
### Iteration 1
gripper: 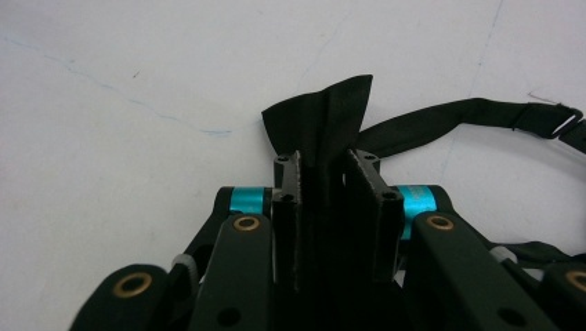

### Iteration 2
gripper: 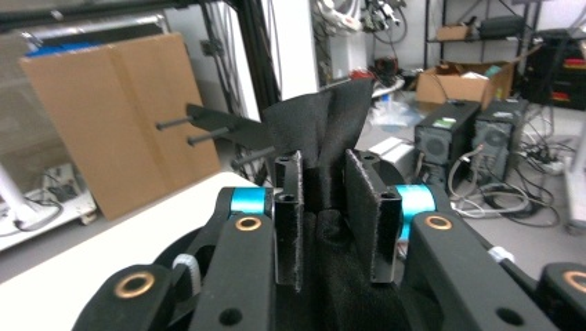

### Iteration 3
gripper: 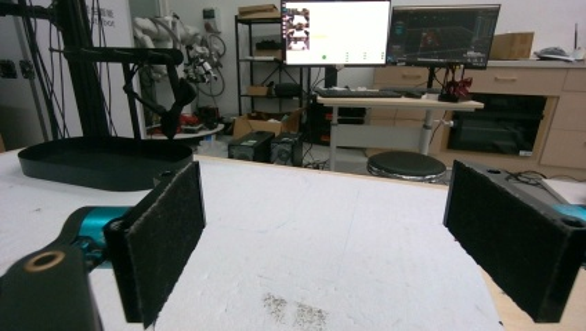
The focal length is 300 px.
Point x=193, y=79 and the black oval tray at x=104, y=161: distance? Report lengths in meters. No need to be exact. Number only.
2.75

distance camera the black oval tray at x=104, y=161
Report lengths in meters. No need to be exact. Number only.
0.53

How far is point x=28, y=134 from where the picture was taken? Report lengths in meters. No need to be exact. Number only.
1.93

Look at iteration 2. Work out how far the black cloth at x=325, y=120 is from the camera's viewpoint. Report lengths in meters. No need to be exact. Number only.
0.11

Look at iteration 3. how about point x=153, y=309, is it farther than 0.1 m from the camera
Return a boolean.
false

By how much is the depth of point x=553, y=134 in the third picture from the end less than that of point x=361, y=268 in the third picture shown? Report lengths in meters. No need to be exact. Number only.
0.15

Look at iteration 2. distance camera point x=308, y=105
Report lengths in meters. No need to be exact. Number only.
0.11

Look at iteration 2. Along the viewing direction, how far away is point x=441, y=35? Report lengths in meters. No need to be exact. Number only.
2.56

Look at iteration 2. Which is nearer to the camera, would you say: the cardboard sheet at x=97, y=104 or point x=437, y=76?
cardboard sheet at x=97, y=104

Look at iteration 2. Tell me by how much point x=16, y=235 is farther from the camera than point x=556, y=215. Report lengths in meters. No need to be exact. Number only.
0.30

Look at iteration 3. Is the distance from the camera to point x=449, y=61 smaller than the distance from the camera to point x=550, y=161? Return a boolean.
true

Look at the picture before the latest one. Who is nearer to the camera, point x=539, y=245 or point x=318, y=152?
point x=318, y=152

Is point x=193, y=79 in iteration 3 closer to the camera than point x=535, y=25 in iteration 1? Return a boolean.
false

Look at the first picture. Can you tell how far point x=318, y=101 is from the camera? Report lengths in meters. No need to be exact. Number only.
0.11

